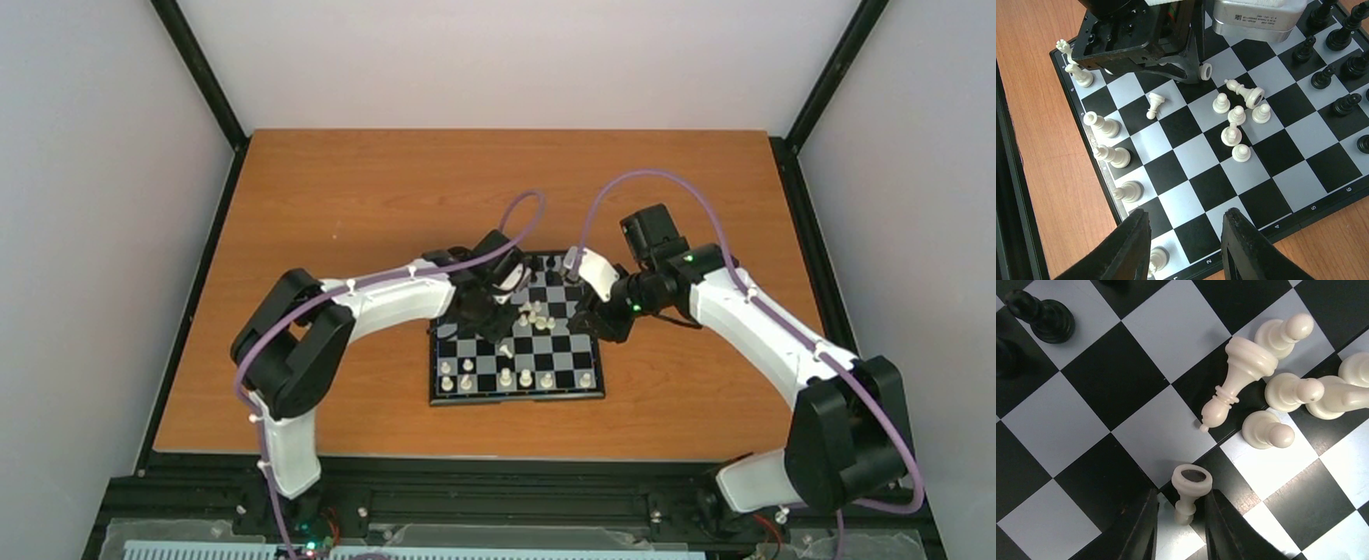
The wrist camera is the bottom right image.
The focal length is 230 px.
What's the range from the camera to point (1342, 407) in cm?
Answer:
approx. 8.0 cm
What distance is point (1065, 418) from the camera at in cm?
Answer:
approx. 9.2 cm
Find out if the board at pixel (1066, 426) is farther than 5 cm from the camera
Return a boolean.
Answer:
true
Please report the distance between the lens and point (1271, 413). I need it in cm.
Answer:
approx. 9.1 cm
